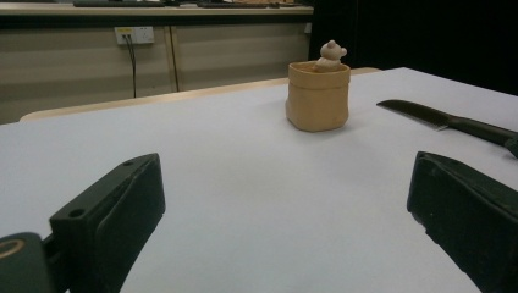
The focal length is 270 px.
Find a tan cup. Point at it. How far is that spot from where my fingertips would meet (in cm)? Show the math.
Where the fingertips would meet: pixel (281, 164), depth: about 11.4 cm
Tan cup: pixel (317, 106), depth: about 32.9 cm
Forward = object depth - fingertip depth = 32.9 - 11.4 = 21.5 cm
Right of the fingertips: about 6.2 cm
Down from the fingertips: about -5.7 cm
Total distance = sqrt(forward^2 + right^2 + down^2) = sqrt(21.5^2 + 6.2^2 + (-5.7)^2) = 23.1 cm
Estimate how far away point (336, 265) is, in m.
0.179
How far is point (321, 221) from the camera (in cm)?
21.3
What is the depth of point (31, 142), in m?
0.307
